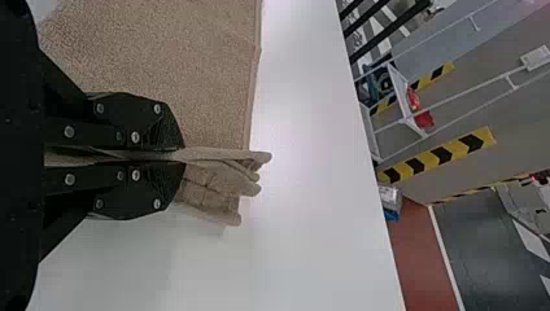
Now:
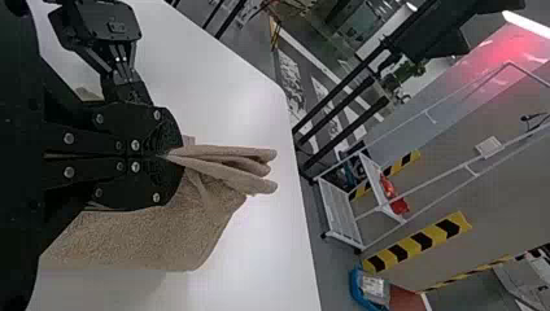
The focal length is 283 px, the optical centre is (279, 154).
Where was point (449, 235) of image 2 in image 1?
[471, 149]
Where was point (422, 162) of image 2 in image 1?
[456, 74]
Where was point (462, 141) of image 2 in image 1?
[505, 52]
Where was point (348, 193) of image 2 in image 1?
[369, 108]
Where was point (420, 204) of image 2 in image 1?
[447, 117]
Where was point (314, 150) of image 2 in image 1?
hidden
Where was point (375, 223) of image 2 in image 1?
[396, 135]
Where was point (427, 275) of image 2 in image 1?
[439, 188]
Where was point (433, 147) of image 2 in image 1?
[470, 58]
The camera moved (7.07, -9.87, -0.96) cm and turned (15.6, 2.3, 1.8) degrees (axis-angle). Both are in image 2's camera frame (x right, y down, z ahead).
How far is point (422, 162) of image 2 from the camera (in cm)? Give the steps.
Match in image 1: (456, 74)
Lens distortion: small
Corrected for the turn = (456, 74) rotated by (-15.6, -2.3, -1.8) degrees = (433, 149)
Disparity in y = 149 - 162 = -13 px
Pixels from centre = 149 - 154 = -5 px
Depth = (focal length * move down - pixels from centre * move ahead) / disparity = (283 * (-9.87) - (-5) * (-0.96)) / (-13) = (-2793.21 - 4.8) / (-13) = -2798.01 / (-13) = 215.2 cm
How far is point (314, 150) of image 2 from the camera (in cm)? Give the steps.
Match in image 1: hidden, so can't triangulate
Depth ~ 291.6 cm
